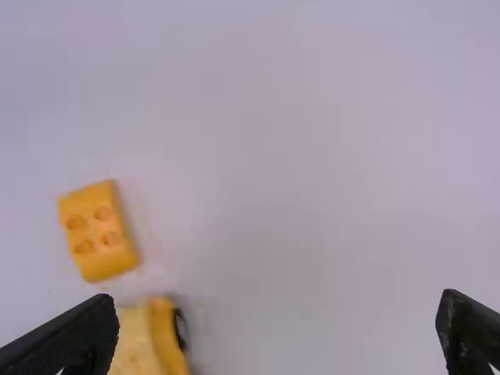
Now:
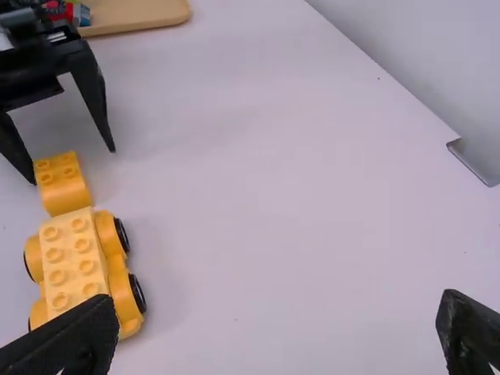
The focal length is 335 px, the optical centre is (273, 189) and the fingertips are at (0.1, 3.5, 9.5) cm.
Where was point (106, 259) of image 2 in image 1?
[165, 372]
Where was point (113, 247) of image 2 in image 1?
[172, 354]
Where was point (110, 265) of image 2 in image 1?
out of view
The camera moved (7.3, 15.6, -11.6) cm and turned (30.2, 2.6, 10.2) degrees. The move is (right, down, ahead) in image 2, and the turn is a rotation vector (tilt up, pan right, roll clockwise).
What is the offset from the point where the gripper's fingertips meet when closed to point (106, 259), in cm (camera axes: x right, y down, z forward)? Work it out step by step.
In image 1: (165, 372)
Lens distortion: small
Corrected for the turn = (165, 372) rotated by (-30.2, -2.6, -10.2) degrees = (145, 794)
Parallax in y = 794 - 259 = 535 px
Pixels from centre = 794 - 189 = 605 px
Depth = (focal length * move down - pixels from centre * move ahead) / parallax = (335 * 15.6 - 605 * (-11.6)) / 535 = (5226 - (-7018)) / 535 = 12244 / 535 = 22.9 cm
Right of the camera = (x - centre x) * depth / focal length = (106 - 273) * 22.9 / 335 = -11.4 cm
Down from the camera = (y - centre y) * depth / focal length = (259 - 189) * 22.9 / 335 = 4.8 cm
From the fingertips = (right, down, depth) - fingertips = (-11.4, 4.8, 22.9) - (0.1, 3.5, 9.5) = (-11.5, 1.3, 13.4) cm
Would the fingertips close on that exact spot? no
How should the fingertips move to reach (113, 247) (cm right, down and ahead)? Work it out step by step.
In image 1: (172, 354)
Lens distortion: small
Corrected for the turn = (172, 354) rotated by (-30.2, -2.6, -10.2) degrees = (157, 737)
Parallax in y = 737 - 247 = 490 px
Pixels from centre = 737 - 189 = 548 px
Depth = (focal length * move down - pixels from centre * move ahead) / parallax = (335 * 15.6 - 548 * (-11.6)) / 490 = (5226 - (-6356.8)) / 490 = 11582.8 / 490 = 23.6 cm
Right of the camera = (x - centre x) * depth / focal length = (113 - 273) * 23.6 / 335 = -11.3 cm
Down from the camera = (y - centre y) * depth / focal length = (247 - 189) * 23.6 / 335 = 4.1 cm
From the fingertips = (right, down, depth) - fingertips = (-11.3, 4.1, 23.6) - (0.1, 3.5, 9.5) = (-11.4, 0.6, 14.1) cm
Would the fingertips close on that exact spot? no
